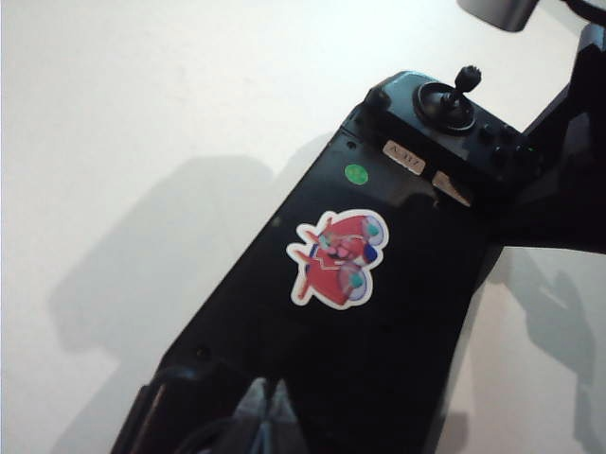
(1) Determine whether the surface at (131, 24) or the surface at (395, 239) is closer to the camera.
Solution: The surface at (395, 239).
(2) Determine whether the surface at (62, 64) or the surface at (393, 15) is closer to the camera.
Solution: The surface at (62, 64).
(3) Determine whether the surface at (3, 218) or the surface at (559, 431) is closer to the camera.
Solution: The surface at (3, 218).
(4) In three-dimensional space, how far apart are the surface at (395, 239) and the surface at (62, 64), in inches?
Solution: About 6.1 inches.
(5) Estimate the real-world distance between the surface at (3, 218) and the surface at (131, 24). Measure in inches.
Solution: About 4.3 inches.
(6) How far does the camera sit from the surface at (175, 170), in inches?
Solution: About 7.1 inches.
(7) Give the 3D distance separating the surface at (559, 431) and the surface at (175, 170). Measure in inches.
Solution: About 8.1 inches.
